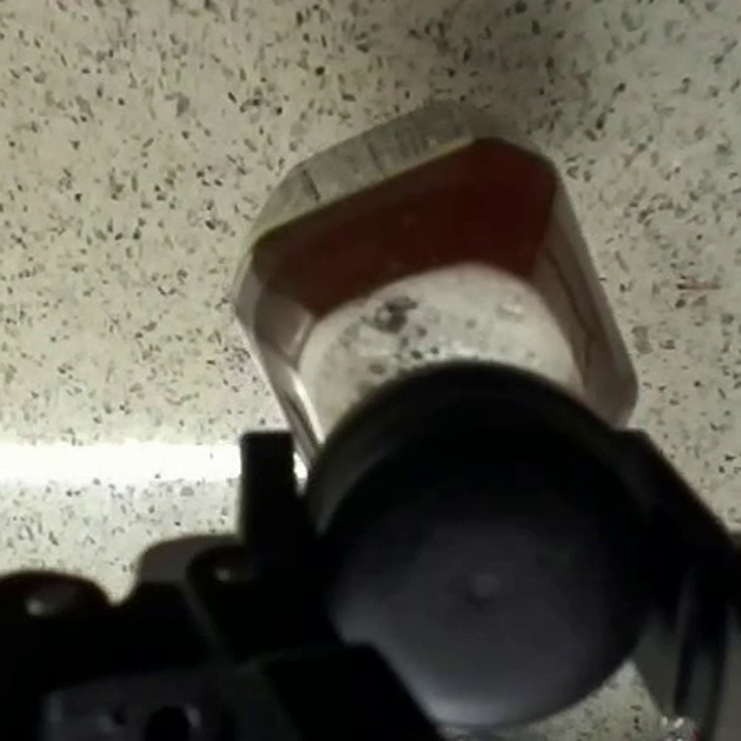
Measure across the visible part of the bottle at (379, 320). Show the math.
True size ~ 6.0 cm
Endpoints: (261, 366), (583, 242)
Size in pixels = sqrt((583 - 261)**2 + (366 - 242)**2) = 345 px
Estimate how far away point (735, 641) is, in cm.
12.3
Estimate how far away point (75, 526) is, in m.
0.46
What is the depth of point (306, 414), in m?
0.20
